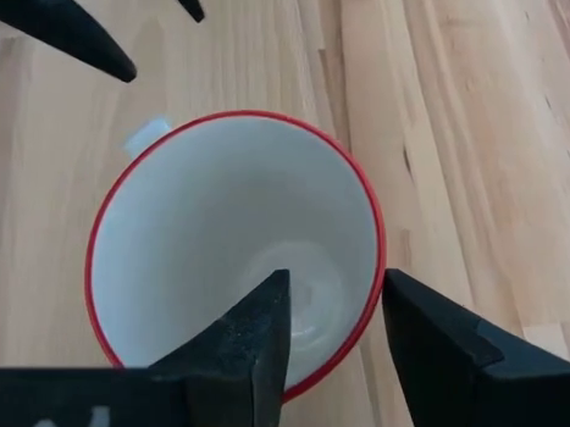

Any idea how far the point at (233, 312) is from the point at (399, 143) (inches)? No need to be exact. 9
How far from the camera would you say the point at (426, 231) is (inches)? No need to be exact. 10
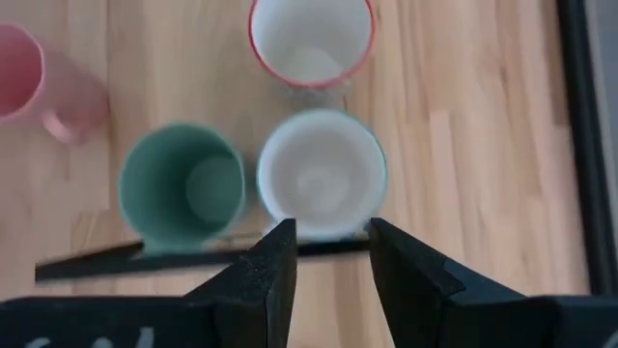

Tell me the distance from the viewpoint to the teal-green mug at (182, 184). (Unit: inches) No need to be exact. 12
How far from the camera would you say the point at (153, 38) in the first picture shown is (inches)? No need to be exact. 11
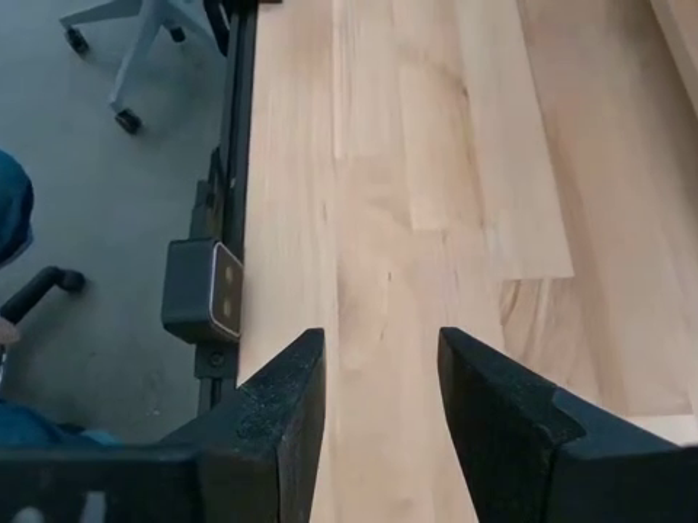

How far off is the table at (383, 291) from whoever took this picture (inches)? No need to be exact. 11
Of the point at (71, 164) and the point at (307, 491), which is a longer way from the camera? point at (71, 164)
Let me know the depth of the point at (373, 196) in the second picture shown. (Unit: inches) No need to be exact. 8
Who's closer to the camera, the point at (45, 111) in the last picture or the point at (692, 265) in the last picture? point at (692, 265) in the last picture
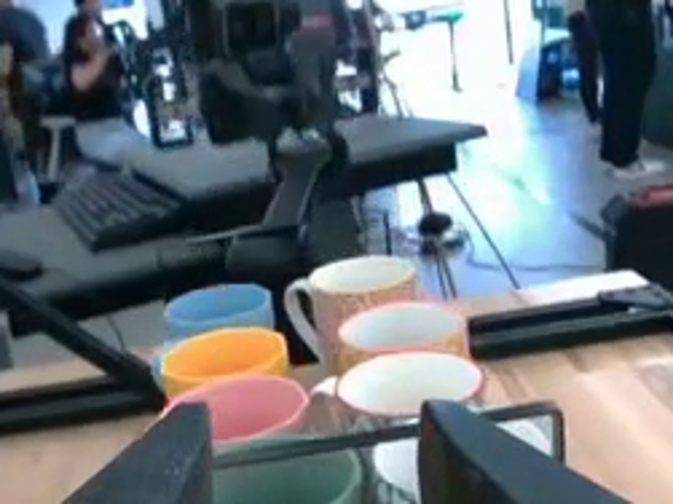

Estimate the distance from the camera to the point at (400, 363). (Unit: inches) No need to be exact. 20
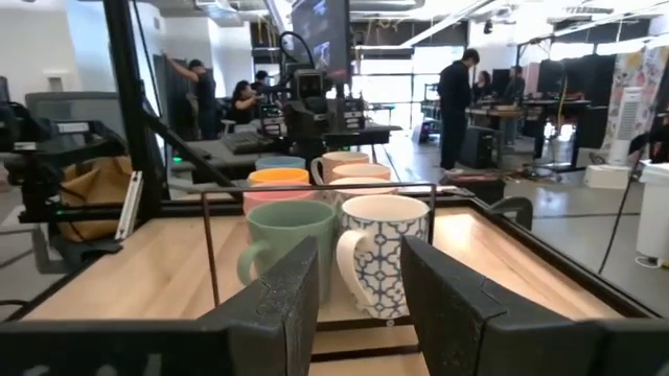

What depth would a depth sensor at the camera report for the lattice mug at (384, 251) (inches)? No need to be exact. 12
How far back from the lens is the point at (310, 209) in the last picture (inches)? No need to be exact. 15
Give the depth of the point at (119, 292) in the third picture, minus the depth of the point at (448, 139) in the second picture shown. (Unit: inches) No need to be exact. 30
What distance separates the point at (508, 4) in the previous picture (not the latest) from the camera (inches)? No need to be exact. 196
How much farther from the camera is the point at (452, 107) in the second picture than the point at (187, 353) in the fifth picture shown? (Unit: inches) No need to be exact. 13
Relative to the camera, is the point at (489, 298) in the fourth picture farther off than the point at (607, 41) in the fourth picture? no
